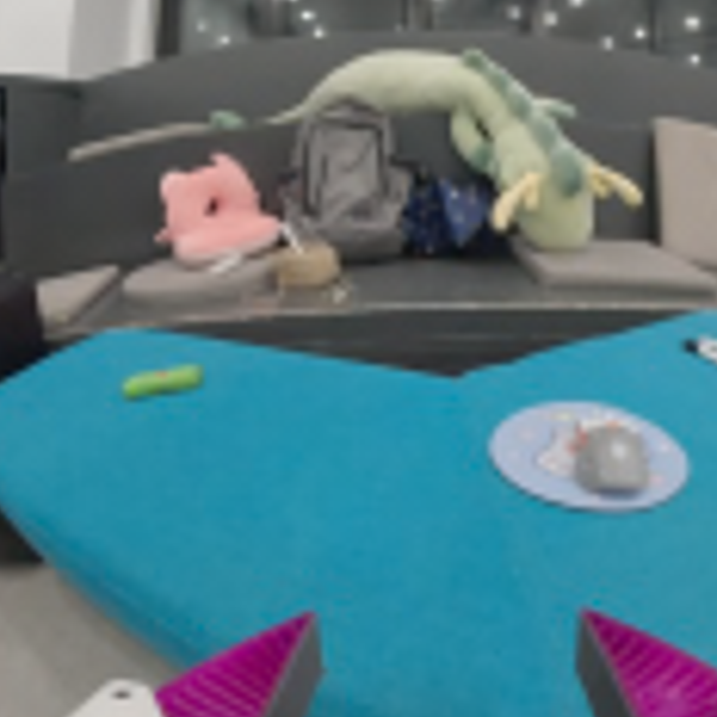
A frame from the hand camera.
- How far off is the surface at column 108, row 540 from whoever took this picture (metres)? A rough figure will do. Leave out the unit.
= 0.42
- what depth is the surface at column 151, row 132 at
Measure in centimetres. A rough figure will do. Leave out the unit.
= 154
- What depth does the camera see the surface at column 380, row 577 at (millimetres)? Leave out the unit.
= 369
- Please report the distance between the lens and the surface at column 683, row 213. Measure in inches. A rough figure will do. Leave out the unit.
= 54
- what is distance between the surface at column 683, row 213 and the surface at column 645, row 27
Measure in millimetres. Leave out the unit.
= 1991
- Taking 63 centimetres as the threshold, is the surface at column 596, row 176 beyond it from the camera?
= Yep.
